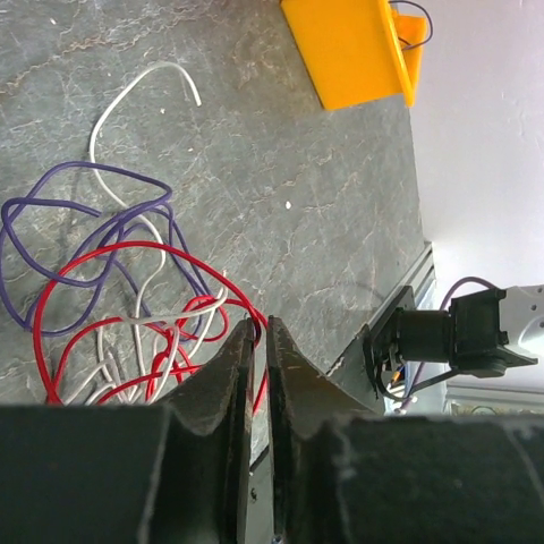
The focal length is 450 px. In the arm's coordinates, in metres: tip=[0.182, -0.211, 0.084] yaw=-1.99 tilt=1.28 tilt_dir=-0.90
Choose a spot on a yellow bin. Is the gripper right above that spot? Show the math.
Yellow bin: pixel (357, 62)
Going straight down, the gripper lands at: (106, 333)
Error right in the picture ≈ 0.185 m
Error up in the picture ≈ 0.214 m
Picture right, in the arm's axes = (cos(yaw), sin(yaw)) = (cos(-1.99), sin(-1.99)) = (-0.407, -0.913)
Picture up, in the arm's axes = (-sin(yaw), cos(yaw)) = (0.913, -0.407)
Move = error right * picture right + error up * picture up = 0.185 * (-0.407, -0.913) + 0.214 * (0.913, -0.407) = (0.120, -0.256) m
Goal = tip + move = (0.182, -0.211) + (0.120, -0.256) = (0.302, -0.467) m
Length of the move = sqrt(0.120^2 + (-0.256)^2) = 0.283 m
Lined up (within 0.02 m)? 0.283 >= 0.02, so no
